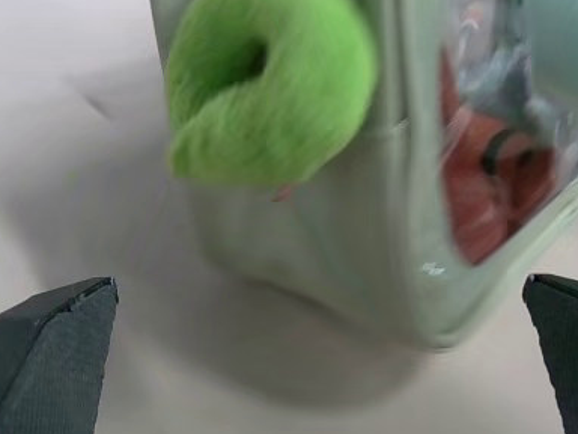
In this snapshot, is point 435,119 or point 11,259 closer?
point 435,119

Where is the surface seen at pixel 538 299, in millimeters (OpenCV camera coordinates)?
(43, 14, 103)

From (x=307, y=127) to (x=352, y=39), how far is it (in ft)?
0.07

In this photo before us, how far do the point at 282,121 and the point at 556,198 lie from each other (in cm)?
11.6

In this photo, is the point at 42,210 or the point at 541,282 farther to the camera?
the point at 42,210

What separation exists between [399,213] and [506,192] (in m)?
0.05

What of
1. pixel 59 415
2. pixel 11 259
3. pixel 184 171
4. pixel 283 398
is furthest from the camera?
pixel 11 259

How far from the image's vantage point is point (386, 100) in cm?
12.8

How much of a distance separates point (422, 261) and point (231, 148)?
0.06m

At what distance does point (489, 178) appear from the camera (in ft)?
0.56

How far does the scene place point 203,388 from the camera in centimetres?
18.2

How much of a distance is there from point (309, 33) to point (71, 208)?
0.543 ft

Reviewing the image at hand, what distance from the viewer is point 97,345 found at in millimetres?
91

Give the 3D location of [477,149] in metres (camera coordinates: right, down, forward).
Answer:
(0.052, -0.018, 0.168)

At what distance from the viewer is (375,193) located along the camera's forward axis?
139 mm

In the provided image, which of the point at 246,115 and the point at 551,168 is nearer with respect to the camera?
the point at 246,115

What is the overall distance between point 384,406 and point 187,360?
2.52 inches

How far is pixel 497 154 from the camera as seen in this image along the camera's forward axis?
0.17 meters

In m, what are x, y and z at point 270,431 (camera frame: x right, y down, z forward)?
(-0.005, 0.063, 0.171)

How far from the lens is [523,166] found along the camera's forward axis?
0.586ft

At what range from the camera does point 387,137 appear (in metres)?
0.13

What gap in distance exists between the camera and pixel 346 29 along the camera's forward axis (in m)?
0.12

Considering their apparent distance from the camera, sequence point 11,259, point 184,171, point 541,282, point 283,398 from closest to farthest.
1. point 541,282
2. point 184,171
3. point 283,398
4. point 11,259
